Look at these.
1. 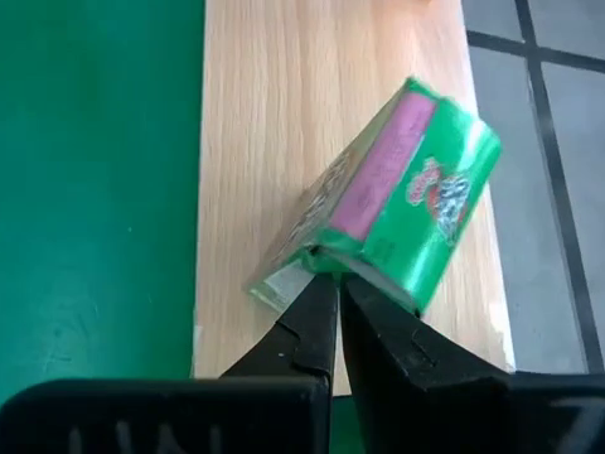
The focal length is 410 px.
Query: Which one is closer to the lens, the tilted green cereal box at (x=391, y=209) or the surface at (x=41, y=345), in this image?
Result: The tilted green cereal box at (x=391, y=209), I think.
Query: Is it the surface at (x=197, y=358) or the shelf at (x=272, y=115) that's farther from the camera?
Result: That would be the shelf at (x=272, y=115).
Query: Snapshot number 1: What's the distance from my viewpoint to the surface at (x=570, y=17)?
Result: It's roughly 170.9 cm from the lens.
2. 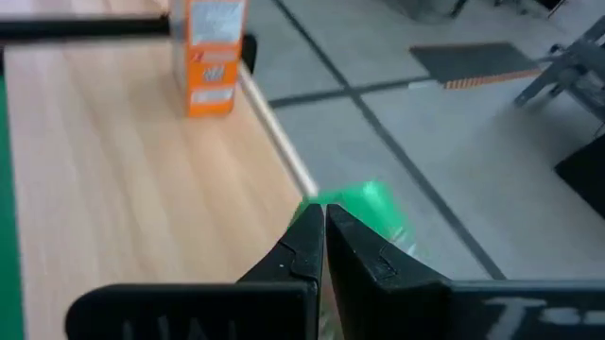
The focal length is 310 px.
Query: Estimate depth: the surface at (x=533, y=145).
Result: Around 193.2 cm.
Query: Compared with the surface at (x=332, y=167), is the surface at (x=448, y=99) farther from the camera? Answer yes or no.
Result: Yes
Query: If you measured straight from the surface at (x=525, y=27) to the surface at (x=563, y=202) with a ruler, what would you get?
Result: They're about 244.6 cm apart.
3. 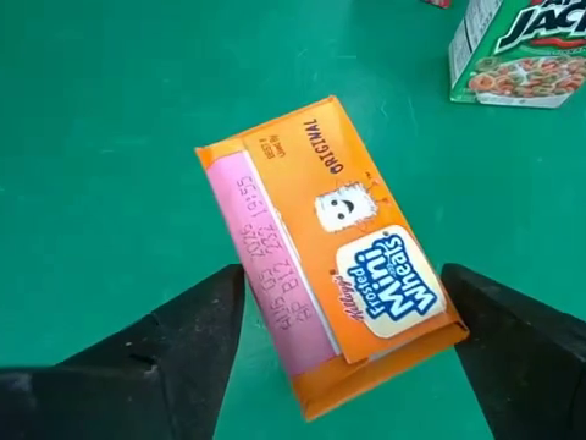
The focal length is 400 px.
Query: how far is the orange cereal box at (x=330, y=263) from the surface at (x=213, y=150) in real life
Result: Best guess: 4.2 cm.
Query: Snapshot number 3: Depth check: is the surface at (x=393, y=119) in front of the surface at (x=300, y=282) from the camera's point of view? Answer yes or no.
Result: No
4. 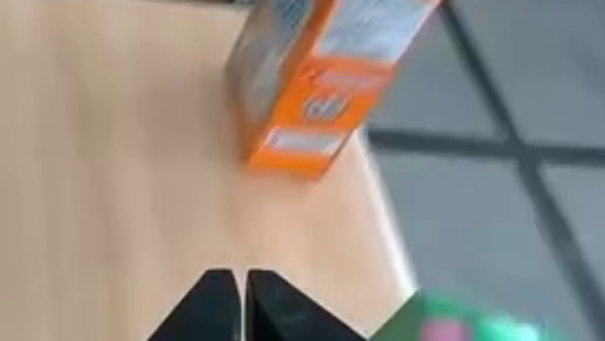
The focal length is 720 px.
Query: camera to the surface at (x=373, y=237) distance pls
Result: 35.1 cm or so.
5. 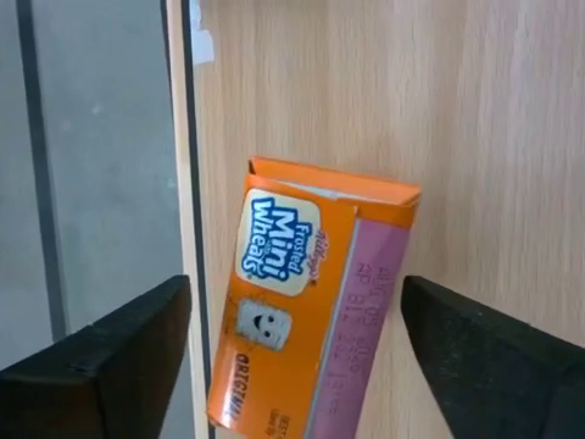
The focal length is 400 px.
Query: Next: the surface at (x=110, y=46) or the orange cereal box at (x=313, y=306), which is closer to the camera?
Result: I'd say the orange cereal box at (x=313, y=306).
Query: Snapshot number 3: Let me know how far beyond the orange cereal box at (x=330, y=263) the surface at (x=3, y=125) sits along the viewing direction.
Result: Just about 16.4 cm.
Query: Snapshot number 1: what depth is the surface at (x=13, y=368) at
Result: Its depth is about 22.0 cm.
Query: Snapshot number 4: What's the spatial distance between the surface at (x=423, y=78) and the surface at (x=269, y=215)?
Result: Approximately 164.4 cm.
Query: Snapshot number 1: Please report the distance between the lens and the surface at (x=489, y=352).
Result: Looks like 25.3 cm.
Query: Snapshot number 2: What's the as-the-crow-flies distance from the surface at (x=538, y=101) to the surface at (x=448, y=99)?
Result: Just about 85.9 cm.
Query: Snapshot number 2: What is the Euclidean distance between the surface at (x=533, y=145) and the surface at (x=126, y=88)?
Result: The distance is about 232.3 cm.
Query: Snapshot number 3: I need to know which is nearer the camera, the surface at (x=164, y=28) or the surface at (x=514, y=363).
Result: The surface at (x=514, y=363) is the nearer one.
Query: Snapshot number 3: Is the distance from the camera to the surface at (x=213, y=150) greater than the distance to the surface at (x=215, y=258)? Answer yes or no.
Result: No
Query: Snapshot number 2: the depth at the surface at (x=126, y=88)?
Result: About 28.7 cm.
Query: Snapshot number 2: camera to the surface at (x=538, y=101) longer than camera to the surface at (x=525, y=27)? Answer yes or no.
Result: No
